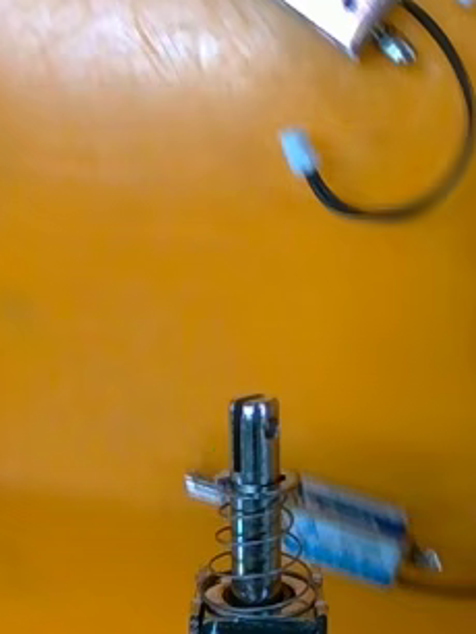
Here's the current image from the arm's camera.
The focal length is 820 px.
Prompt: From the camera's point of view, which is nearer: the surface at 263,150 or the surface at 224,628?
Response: surface at 224,628

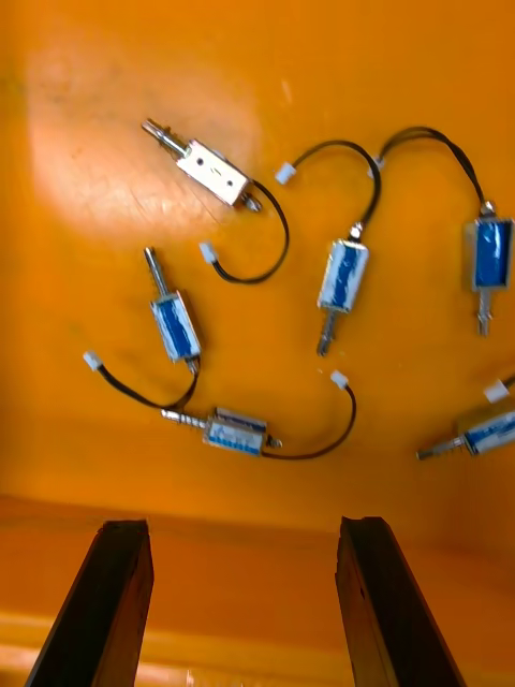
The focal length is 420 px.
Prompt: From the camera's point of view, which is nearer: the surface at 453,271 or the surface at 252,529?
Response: surface at 453,271

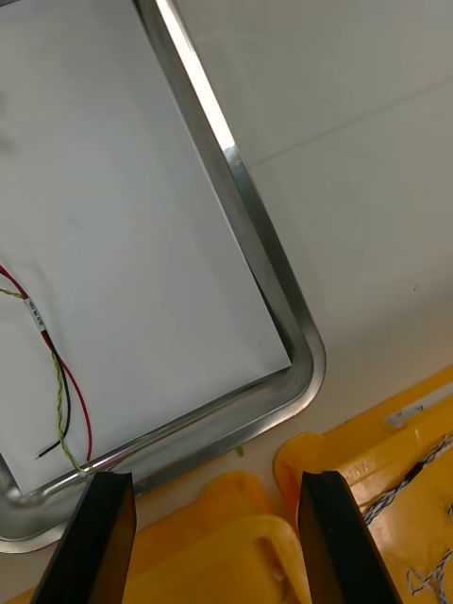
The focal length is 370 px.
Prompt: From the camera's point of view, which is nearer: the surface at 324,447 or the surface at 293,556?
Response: surface at 293,556

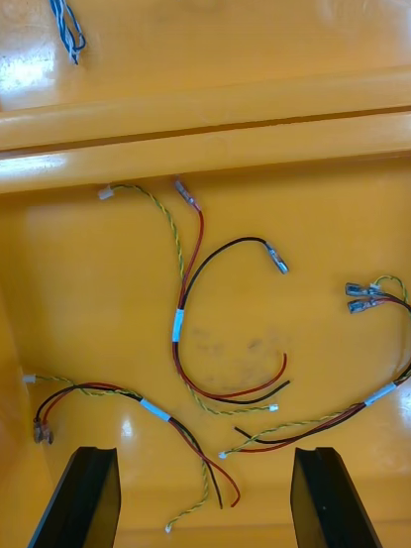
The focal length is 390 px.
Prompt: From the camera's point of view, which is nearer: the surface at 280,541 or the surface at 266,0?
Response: surface at 266,0

